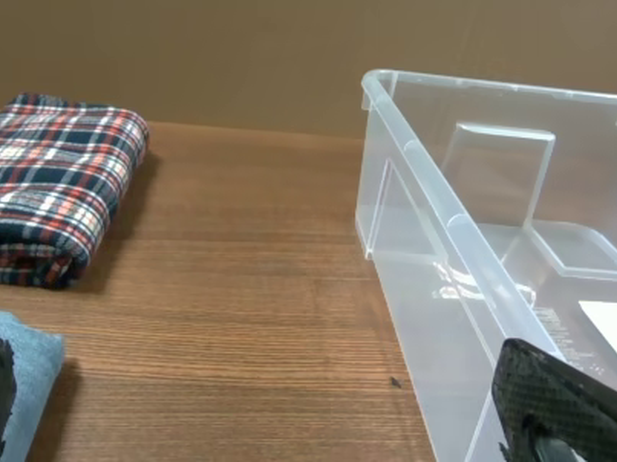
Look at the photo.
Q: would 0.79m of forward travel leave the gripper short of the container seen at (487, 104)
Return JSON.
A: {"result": false}
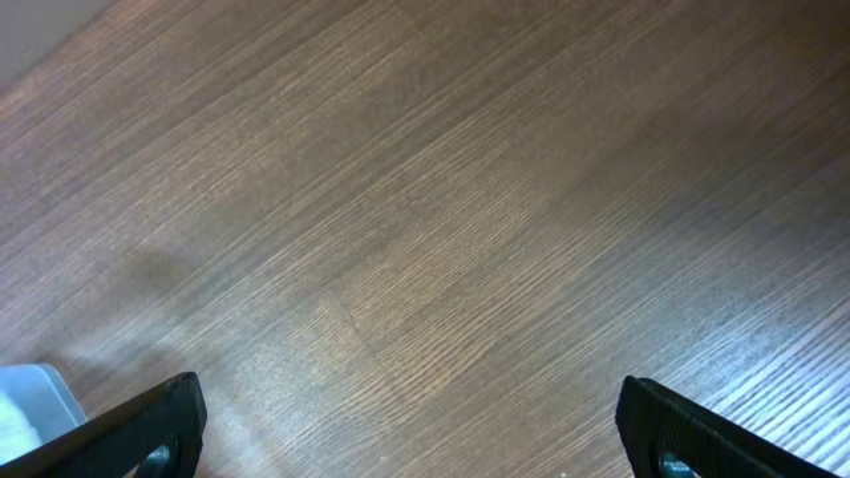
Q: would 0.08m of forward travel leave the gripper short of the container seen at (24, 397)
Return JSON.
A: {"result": true}
